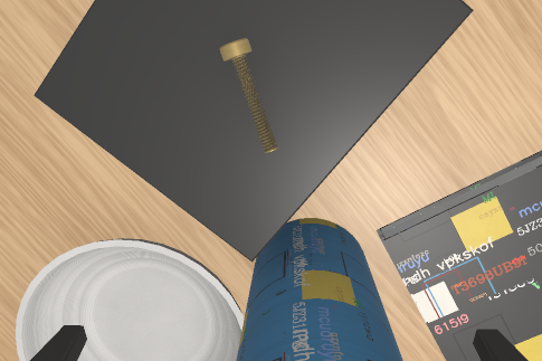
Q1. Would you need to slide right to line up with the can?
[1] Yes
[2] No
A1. 1

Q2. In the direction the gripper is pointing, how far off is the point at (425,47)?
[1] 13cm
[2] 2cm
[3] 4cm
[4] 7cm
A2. 4

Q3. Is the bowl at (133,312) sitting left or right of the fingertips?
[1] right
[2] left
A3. 2

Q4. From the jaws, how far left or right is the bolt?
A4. Left 1cm

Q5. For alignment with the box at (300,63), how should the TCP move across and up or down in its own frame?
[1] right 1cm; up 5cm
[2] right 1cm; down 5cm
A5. 1

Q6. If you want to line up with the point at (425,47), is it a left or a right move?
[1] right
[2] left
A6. 1

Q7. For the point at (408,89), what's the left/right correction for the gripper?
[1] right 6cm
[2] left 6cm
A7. 1

